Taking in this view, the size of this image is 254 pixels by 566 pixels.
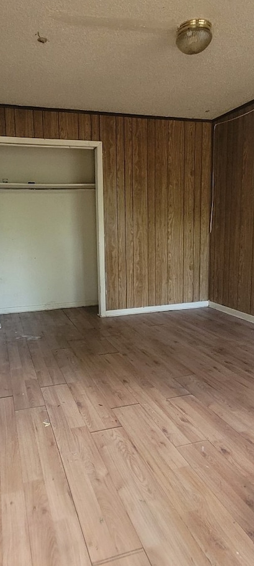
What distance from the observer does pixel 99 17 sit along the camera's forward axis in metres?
2.07

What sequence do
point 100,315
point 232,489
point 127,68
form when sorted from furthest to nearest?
point 100,315
point 127,68
point 232,489

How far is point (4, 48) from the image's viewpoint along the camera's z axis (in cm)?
237

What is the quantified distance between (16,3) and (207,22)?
46.1 inches

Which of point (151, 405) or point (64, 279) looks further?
point (64, 279)

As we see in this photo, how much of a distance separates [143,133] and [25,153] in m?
1.53

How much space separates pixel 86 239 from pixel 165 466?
3.50 m

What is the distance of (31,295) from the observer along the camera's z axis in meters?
4.59

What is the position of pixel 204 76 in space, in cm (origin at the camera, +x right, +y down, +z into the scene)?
(67, -183, 303)

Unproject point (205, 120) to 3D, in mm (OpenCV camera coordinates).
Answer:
(1000, -2082, 4409)

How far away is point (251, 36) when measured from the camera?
239 cm

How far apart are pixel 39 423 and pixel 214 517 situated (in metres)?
1.06

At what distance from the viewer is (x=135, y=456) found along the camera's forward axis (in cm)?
174

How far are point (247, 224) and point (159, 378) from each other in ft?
7.56

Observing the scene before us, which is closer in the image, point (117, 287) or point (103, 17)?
point (103, 17)

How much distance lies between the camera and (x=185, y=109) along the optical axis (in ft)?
12.9

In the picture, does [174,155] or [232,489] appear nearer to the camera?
[232,489]

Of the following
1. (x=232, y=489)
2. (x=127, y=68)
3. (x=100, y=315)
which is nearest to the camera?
(x=232, y=489)

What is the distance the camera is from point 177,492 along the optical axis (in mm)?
1521

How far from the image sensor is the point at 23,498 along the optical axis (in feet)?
4.80

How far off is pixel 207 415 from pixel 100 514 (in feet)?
3.08

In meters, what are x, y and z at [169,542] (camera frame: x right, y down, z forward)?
(0.15, 0.94, 1.29)

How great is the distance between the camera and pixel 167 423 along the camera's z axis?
2031mm
